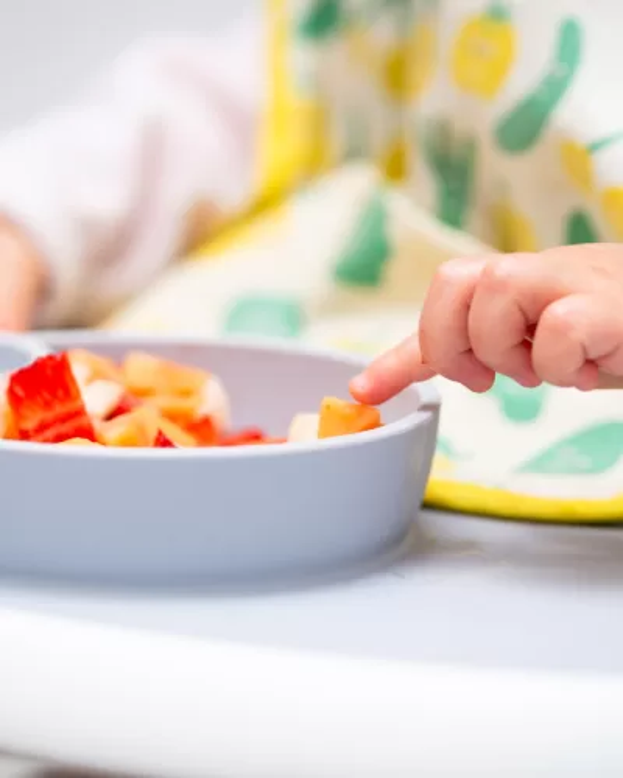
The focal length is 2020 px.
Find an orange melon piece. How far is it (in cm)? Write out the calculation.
Location: (161, 377)
Edges: (123, 369), (203, 385)
Size in the image = √((203 − 123)² + (385 − 369)²) = 82 px
Actual size ≈ 2.6 cm
Distance from the camera = focal length × actual size ÷ size in the image = 2020 × 2.6 ÷ 82 = 64.0 cm
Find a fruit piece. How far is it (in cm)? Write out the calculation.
Location: (49, 402)
Edges: (30, 366), (66, 439)
Size in the image = √((66 − 30)² + (439 − 366)²) = 81 px
Actual size ≈ 2.3 cm
Distance from the camera = focal length × actual size ÷ size in the image = 2020 × 2.3 ÷ 81 = 57.4 cm
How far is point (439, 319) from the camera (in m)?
0.534
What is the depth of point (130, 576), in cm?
53.8
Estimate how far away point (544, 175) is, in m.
0.784
